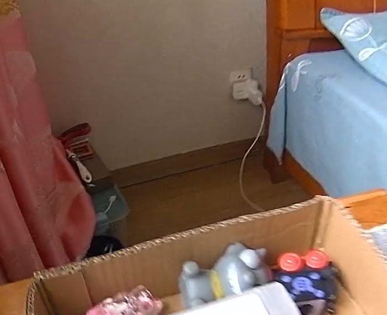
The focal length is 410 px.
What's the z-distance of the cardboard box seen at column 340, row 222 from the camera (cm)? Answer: 32.5 centimetres.
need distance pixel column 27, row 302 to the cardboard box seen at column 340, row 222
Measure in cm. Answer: 25.0 centimetres.
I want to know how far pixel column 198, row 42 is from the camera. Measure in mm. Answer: 1263 millimetres.
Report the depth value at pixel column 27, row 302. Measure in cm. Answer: 24.7 centimetres.
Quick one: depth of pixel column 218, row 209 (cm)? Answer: 128.7 centimetres.
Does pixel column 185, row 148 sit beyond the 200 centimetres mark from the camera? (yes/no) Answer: No.
